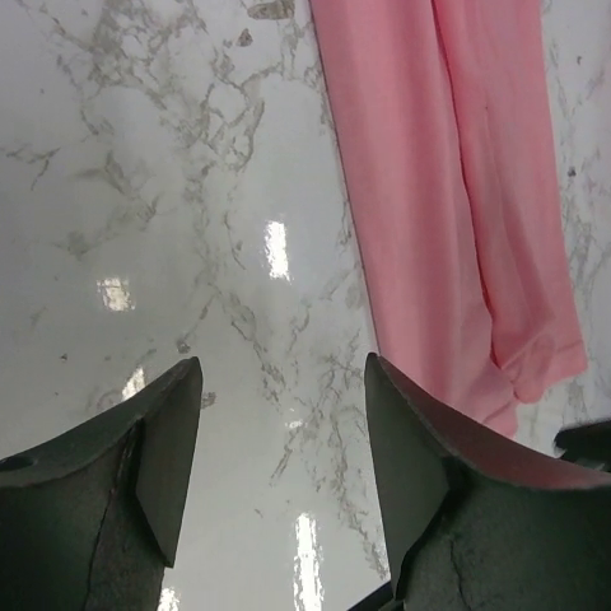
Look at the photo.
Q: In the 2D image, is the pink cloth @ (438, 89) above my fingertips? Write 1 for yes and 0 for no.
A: 1
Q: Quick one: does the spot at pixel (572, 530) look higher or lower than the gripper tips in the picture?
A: lower
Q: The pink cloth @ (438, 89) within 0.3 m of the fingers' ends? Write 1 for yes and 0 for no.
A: 1
